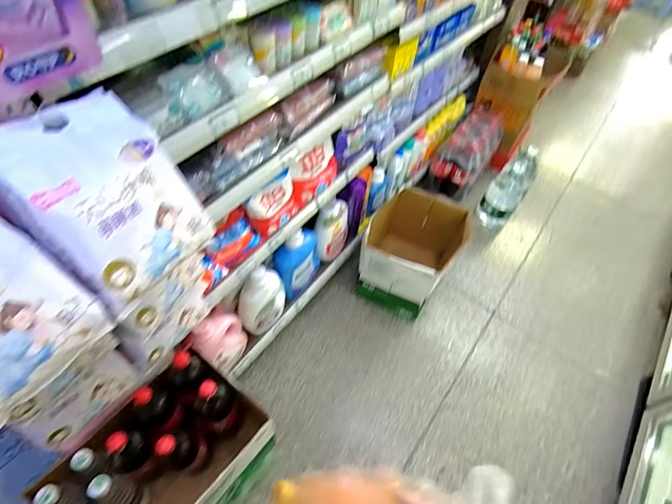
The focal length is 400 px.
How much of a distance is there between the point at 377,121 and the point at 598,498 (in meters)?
1.43

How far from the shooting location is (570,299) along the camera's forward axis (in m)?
1.73

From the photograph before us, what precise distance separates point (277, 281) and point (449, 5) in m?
1.08

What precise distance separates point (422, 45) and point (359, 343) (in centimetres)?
107.7

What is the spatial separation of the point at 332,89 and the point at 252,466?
96.7cm

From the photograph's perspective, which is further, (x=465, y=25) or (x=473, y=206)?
(x=473, y=206)

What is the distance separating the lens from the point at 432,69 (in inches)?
57.80

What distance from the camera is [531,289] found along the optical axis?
68.98 inches

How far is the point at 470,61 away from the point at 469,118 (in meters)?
0.27

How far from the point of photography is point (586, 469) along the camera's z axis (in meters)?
1.33

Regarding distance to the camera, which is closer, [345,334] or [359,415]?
[359,415]

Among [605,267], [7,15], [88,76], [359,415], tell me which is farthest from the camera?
[605,267]

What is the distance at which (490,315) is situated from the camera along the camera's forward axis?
164.7 cm

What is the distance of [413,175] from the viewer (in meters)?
1.90

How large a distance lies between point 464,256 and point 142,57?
62.42 inches

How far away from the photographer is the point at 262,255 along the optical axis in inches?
44.74

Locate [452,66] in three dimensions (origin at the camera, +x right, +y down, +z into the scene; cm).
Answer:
(49.1, -78.1, 166.2)

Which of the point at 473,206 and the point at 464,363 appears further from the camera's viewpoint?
the point at 473,206

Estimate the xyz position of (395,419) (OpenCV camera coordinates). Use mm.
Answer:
(209, 585, 1380)

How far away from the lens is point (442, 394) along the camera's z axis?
144.0 cm

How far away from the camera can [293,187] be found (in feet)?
3.70

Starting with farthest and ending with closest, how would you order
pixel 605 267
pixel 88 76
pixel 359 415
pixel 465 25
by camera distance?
pixel 605 267
pixel 465 25
pixel 359 415
pixel 88 76

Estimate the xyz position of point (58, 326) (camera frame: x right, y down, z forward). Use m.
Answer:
(-0.270, 0.072, 0.385)
